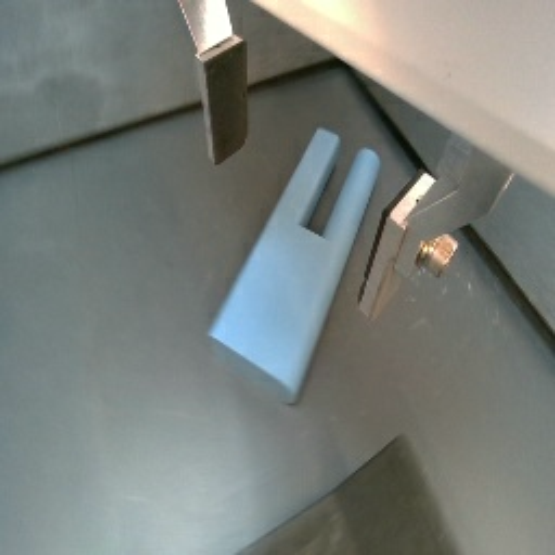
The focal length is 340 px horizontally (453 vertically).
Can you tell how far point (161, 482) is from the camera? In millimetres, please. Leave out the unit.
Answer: 167
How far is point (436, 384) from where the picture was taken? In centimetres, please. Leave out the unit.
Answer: 19.0
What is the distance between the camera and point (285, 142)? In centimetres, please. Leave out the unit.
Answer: 28.0
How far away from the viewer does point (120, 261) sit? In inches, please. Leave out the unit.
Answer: 8.9
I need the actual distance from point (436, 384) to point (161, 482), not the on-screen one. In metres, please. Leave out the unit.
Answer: 0.153
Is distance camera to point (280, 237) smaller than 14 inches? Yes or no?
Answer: Yes
